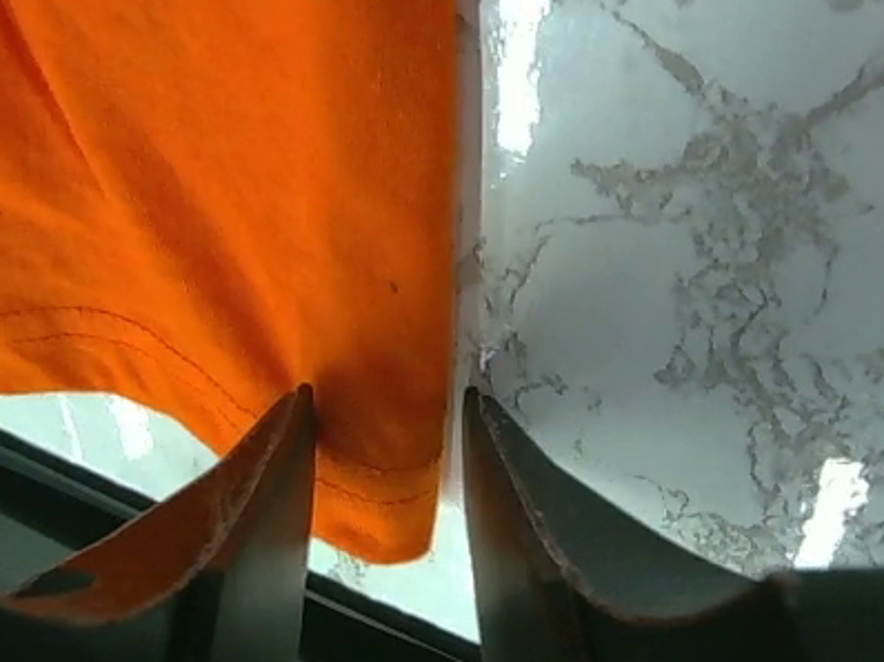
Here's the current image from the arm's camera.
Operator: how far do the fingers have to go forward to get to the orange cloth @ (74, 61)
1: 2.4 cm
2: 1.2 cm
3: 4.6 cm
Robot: 3
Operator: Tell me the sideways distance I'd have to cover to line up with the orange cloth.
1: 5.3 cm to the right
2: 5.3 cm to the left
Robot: 2
